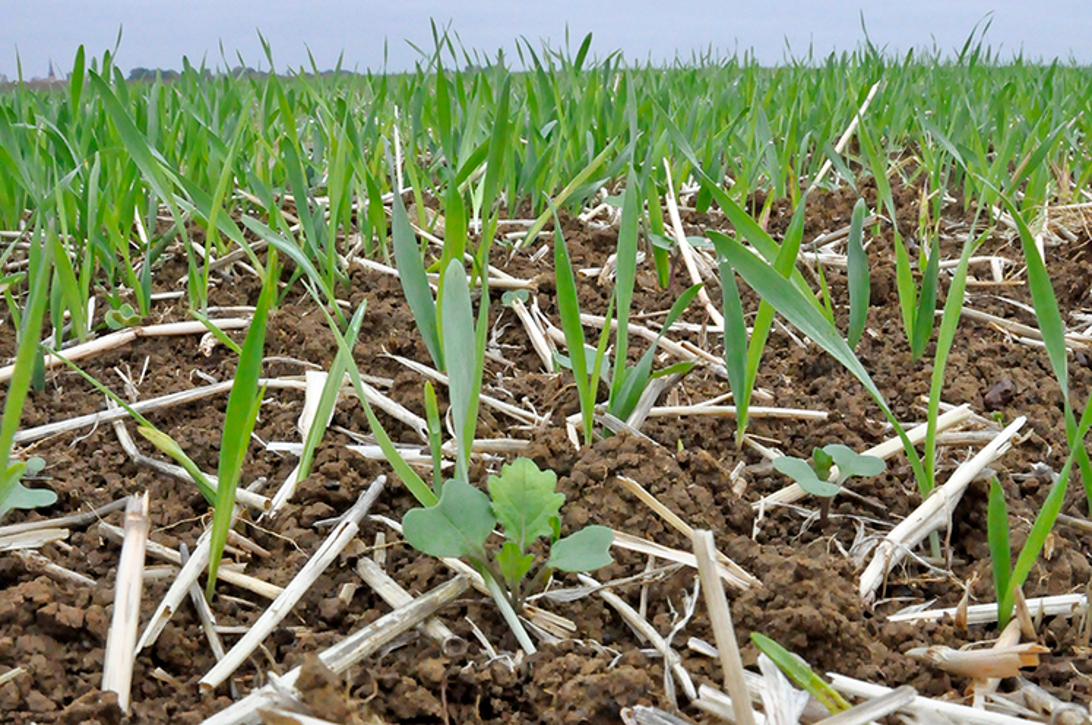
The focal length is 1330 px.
From the camera's viewpoint, the farther of the green wheat seedling located at (619, 301) and the broadleaf seedling located at (518, 526) is the green wheat seedling.
Going straight from the dried leaf fragment located at (981, 659) to the broadleaf seedling located at (518, 526) covers 5.3 inches.
The dried leaf fragment located at (981, 659) appears at a camera distance of 14.5 inches.
From where the picture was taken, the blade of grass located at (240, 421) is about 15.4 inches away.
